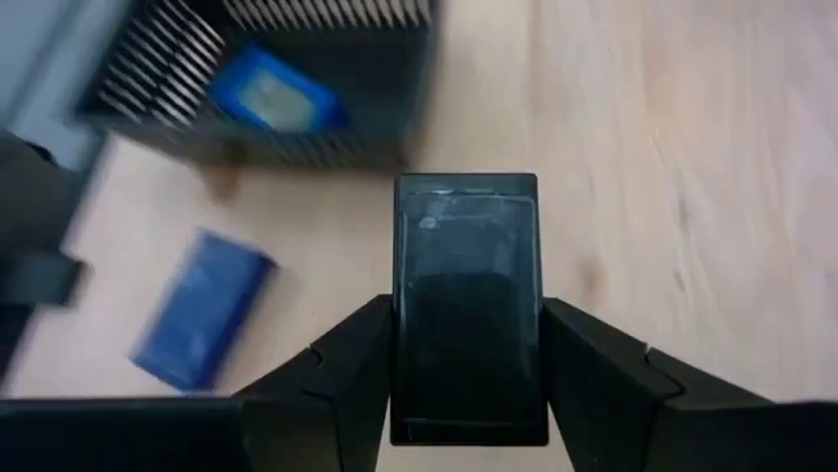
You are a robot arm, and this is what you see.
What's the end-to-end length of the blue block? Best guess, 2.4 in.
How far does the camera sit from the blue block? About 6.9 in.
